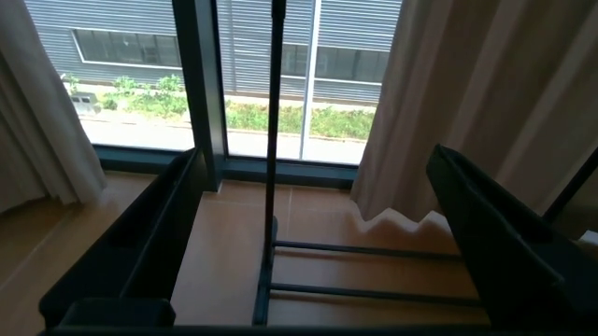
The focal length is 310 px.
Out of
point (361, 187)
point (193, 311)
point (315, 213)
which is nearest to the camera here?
point (193, 311)

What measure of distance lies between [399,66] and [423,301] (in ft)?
2.58

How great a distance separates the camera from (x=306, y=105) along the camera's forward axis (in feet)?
3.88

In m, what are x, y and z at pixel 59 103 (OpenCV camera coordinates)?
(-0.732, -0.200, 0.941)

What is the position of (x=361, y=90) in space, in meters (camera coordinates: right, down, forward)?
(0.238, -0.289, 1.139)

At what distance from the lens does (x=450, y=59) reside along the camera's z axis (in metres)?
0.85

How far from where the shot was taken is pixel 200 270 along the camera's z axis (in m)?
1.12

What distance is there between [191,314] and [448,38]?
1.10 meters

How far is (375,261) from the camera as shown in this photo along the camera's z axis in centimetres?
121.9

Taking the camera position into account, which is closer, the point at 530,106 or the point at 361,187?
the point at 530,106

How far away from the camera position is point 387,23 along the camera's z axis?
102.6 cm

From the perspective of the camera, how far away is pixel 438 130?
3.082 feet

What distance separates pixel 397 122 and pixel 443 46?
0.777 ft

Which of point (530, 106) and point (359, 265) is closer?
point (530, 106)

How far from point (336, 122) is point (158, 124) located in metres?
0.71

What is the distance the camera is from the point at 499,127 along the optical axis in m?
0.93

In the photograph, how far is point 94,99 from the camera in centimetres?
119.7

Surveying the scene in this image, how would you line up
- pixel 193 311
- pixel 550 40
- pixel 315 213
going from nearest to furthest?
pixel 550 40, pixel 193 311, pixel 315 213

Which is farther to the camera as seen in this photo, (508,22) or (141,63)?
(141,63)

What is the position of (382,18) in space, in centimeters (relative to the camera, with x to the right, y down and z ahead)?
(28.5, -49.9, 101.9)

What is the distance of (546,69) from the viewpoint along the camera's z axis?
829 mm

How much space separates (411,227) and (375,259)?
20.8cm

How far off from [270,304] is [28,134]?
92.3 cm
